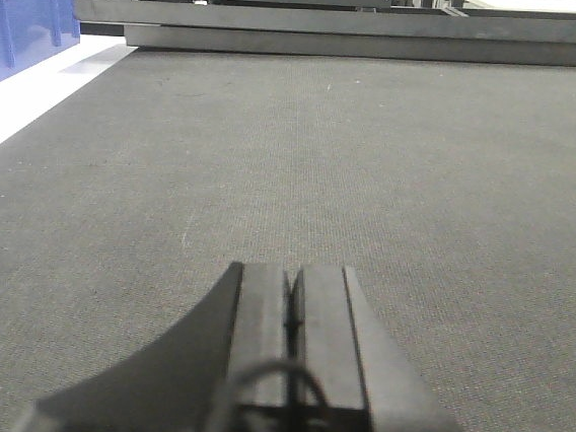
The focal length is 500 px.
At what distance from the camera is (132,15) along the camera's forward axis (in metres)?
0.973

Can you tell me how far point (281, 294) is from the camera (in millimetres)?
101

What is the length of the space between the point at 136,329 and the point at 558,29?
975 millimetres

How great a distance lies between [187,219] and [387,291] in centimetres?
17.2

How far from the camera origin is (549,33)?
3.103 feet

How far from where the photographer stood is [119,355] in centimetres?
27.5

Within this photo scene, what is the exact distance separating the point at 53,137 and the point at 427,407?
22.71 inches

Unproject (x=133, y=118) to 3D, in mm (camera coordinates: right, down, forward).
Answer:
(-196, -124, 628)

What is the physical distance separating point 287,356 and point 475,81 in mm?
857

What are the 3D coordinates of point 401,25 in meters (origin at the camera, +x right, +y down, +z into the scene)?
(0.219, -0.369, 0.961)

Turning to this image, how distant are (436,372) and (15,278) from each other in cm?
26.8

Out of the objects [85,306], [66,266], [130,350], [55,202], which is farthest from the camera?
[55,202]

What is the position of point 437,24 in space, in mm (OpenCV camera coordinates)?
(288, -369, 957)

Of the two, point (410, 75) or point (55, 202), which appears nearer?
point (55, 202)

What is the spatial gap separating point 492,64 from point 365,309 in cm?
98.8

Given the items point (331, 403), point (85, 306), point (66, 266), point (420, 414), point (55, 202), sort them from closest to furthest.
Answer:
point (420, 414)
point (331, 403)
point (85, 306)
point (66, 266)
point (55, 202)

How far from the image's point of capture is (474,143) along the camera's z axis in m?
0.587

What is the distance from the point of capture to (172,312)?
0.306 metres

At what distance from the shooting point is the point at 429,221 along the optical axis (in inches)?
16.61

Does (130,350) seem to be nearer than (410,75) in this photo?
Yes

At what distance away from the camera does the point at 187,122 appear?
617 mm

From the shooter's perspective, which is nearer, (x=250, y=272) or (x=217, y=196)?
(x=250, y=272)

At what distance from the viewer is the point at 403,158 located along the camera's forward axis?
540mm
